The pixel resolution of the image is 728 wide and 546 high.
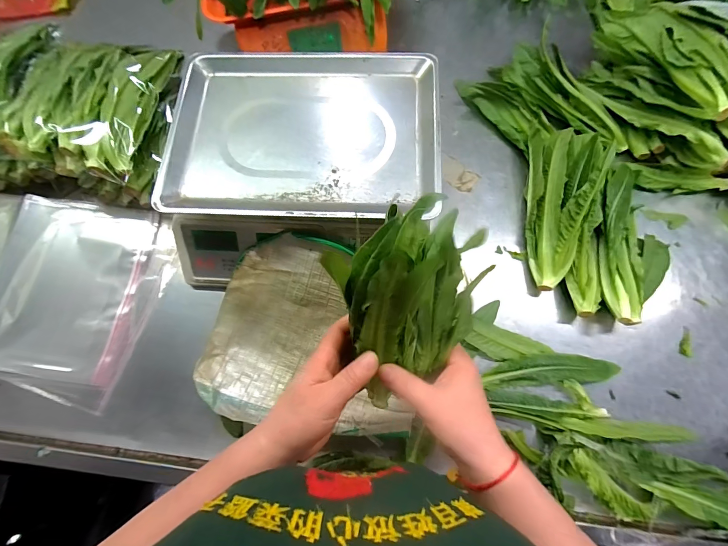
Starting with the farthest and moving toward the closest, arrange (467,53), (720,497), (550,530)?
(467,53) → (720,497) → (550,530)

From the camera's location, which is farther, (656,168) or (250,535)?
(656,168)

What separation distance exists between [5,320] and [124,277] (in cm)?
17.0

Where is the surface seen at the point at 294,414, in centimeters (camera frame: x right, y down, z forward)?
(-5.4, 11.1, 27.0)

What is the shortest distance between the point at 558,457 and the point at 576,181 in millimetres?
349

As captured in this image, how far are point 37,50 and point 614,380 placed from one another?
91.9cm

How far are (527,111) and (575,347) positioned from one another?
0.362 m

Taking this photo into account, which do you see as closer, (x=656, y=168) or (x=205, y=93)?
(x=205, y=93)

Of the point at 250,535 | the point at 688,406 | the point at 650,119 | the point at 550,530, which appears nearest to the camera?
the point at 250,535

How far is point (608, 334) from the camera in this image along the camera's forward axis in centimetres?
47.4

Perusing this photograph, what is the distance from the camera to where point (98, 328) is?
0.480 meters

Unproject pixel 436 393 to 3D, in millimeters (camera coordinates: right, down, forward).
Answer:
(62, 103, 292)

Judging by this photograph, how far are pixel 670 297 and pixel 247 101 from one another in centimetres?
63.8

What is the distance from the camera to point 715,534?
368 mm

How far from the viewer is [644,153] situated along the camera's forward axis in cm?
52.3

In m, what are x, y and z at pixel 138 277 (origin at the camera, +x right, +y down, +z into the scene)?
(-0.328, 0.007, 0.498)

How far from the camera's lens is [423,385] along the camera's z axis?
0.297 meters

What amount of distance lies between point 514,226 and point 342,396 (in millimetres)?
380

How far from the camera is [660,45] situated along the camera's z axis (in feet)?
1.574

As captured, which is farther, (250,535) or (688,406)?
(688,406)

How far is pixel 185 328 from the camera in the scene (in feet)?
1.557

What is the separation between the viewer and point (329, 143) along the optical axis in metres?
0.441

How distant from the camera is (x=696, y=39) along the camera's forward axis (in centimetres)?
46.0
